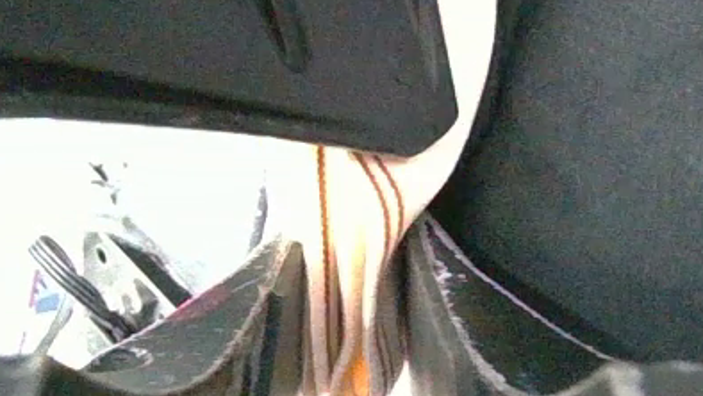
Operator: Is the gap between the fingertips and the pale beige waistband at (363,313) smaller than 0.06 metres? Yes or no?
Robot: yes
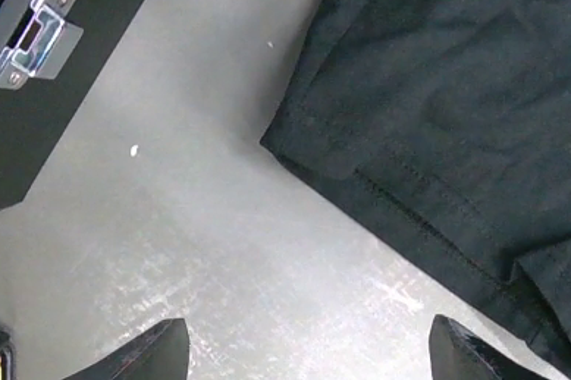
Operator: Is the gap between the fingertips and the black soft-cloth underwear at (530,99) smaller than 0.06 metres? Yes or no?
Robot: no
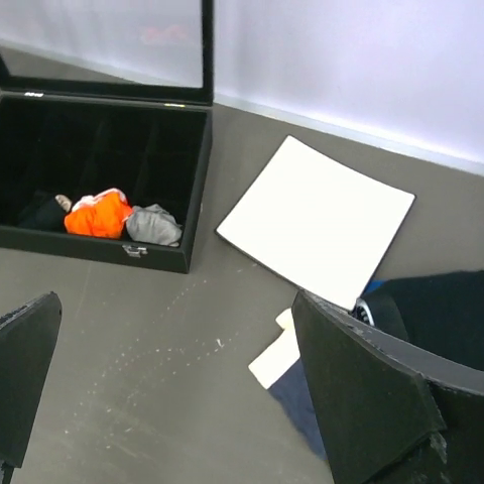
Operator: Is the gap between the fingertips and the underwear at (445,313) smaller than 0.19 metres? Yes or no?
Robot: no
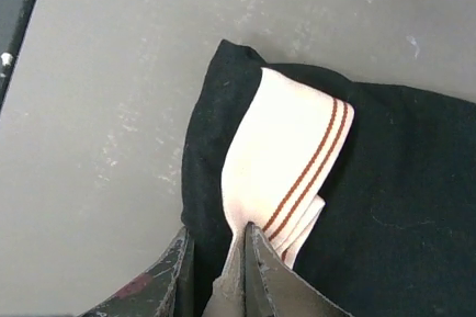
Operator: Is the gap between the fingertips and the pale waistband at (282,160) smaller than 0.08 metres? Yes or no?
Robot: yes
